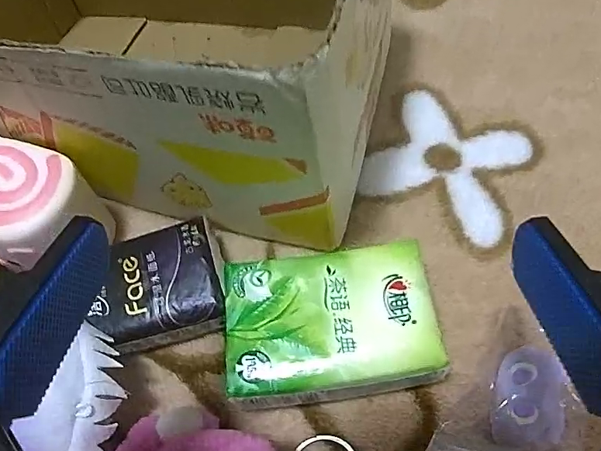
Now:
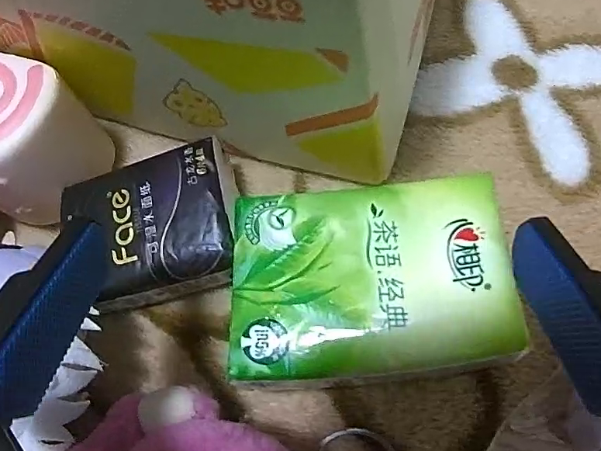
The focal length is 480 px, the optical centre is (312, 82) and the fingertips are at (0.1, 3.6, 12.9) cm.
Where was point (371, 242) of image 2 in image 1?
[327, 293]
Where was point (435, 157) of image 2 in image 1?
[375, 229]
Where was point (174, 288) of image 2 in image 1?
[175, 333]
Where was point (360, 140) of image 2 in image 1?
[317, 218]
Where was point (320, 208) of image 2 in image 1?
[289, 270]
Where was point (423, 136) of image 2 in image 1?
[367, 211]
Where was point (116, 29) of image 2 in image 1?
[127, 135]
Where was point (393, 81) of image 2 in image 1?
[340, 178]
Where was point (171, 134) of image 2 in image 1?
[165, 212]
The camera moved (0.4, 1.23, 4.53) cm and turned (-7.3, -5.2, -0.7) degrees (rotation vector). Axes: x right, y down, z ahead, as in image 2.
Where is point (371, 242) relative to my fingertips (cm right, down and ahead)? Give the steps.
Match in image 1: (327, 293)
Lens distortion: too large to triangulate
Estimated depth ≈ 11.4 cm
Right of the camera ≈ 1.5 cm
Down from the camera ≈ 4.0 cm
Offset = (right, down, depth) − fingertips = (1.5, 4.0, 11.4) − (0.1, 3.6, 12.9) = (1.4, 0.4, -1.5) cm
Between the fingers? yes
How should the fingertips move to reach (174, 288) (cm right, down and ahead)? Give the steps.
Match in image 1: (175, 333)
Lens distortion: too large to triangulate
Estimated depth ≈ 13.5 cm
Right of the camera ≈ -4.3 cm
Down from the camera ≈ 6.4 cm
Offset = (right, down, depth) − fingertips = (-4.3, 6.4, 13.5) − (0.1, 3.6, 12.9) = (-4.4, 2.8, 0.6) cm
Between the fingers? no
